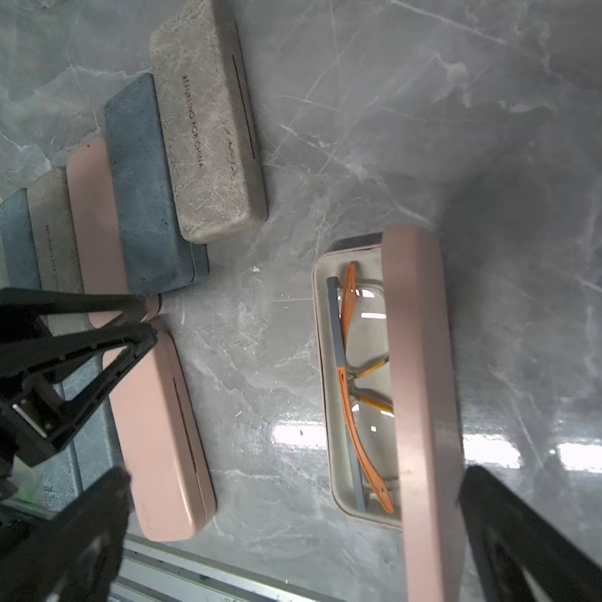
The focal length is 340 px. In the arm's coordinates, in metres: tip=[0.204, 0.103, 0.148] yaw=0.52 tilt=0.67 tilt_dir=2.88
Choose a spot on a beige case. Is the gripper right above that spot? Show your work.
Beige case: pixel (414, 444)
Going straight down, the gripper lands at: (392, 378)
Offset right in the picture ~ 0.025 m
Offset up in the picture ~ -0.005 m
Picture right, in the arm's axes = (cos(yaw), sin(yaw)) = (cos(0.52), sin(0.52)) = (0.868, 0.497)
Picture up, in the arm's axes = (-sin(yaw), cos(yaw)) = (-0.497, 0.868)
Move = offset right * picture right + offset up * picture up = 0.025 * (0.868, 0.497) + (-0.005) * (-0.497, 0.868) = (0.024, 0.008) m
Target = tip + move = (0.204, 0.103) + (0.024, 0.008) = (0.228, 0.111) m
Distance to move = sqrt(0.024**2 + 0.008**2) = 0.025 m
Lined up (within 0.02 m)? 0.025 >= 0.02, so no
